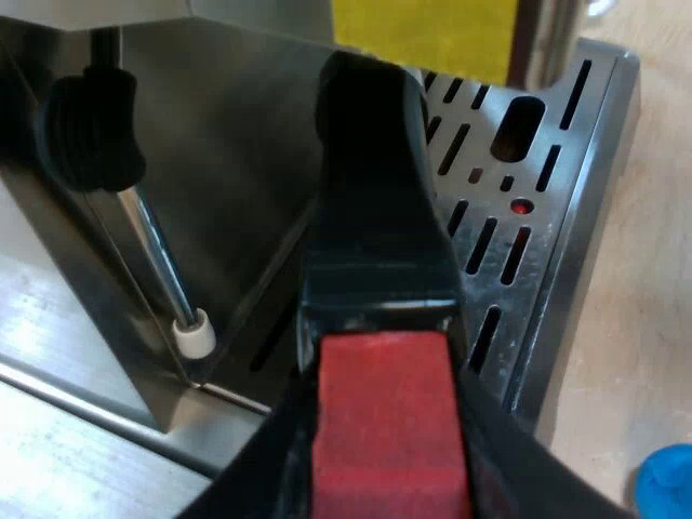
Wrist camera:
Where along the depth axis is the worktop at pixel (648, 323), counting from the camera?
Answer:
0.335 m.
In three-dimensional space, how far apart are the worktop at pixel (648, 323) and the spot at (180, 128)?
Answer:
0.253 m.
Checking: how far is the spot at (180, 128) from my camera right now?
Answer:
0.197 m.
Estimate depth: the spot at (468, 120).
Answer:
0.354 m.
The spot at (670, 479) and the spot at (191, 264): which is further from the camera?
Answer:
The spot at (670, 479).
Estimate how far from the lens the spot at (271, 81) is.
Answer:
0.243 m.
